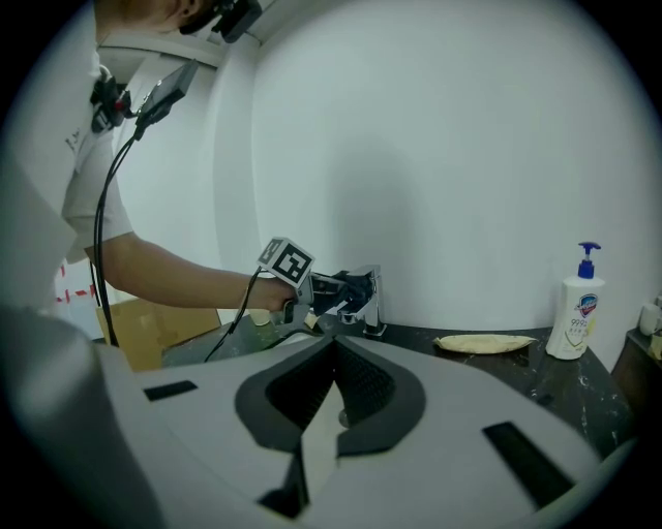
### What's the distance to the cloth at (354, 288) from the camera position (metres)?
Looks like 0.334 m.

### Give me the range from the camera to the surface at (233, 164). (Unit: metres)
About 0.587 m.

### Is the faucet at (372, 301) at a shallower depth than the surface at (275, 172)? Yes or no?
yes

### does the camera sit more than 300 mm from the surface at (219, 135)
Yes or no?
yes

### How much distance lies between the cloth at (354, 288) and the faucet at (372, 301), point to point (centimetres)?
~5.2 cm

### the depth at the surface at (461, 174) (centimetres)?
About 26.6 cm from the camera.

